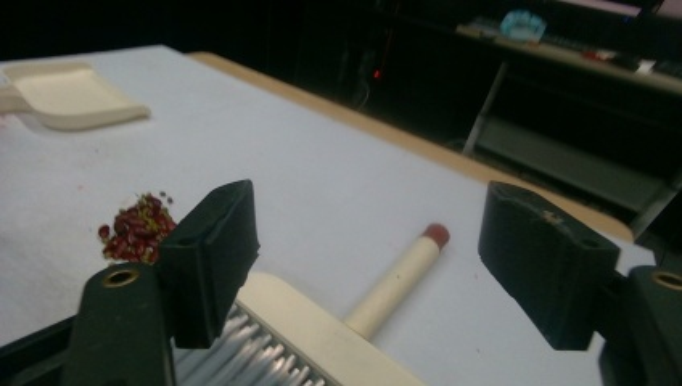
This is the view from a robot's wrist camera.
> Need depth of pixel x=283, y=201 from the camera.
330 millimeters.
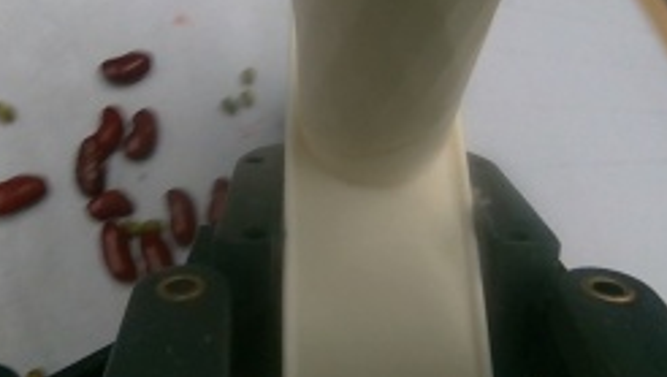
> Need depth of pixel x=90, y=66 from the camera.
164 millimeters.
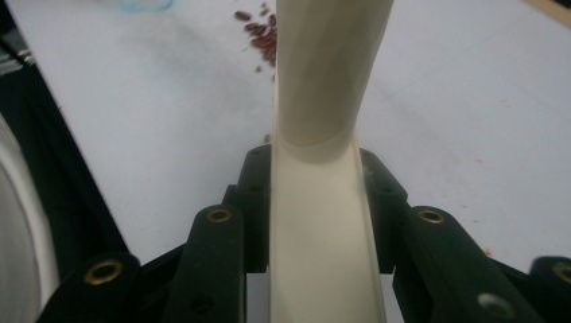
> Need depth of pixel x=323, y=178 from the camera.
89 millimeters.
